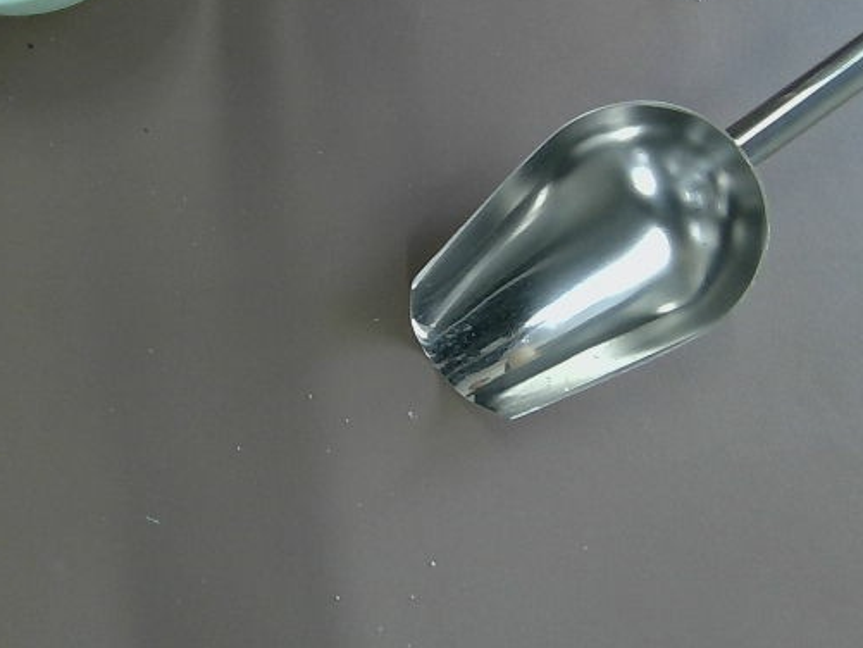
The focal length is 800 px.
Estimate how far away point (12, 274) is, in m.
0.349
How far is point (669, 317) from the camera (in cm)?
32.1
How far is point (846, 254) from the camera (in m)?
0.349
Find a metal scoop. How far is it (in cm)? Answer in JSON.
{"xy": [602, 254], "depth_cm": 32.1}
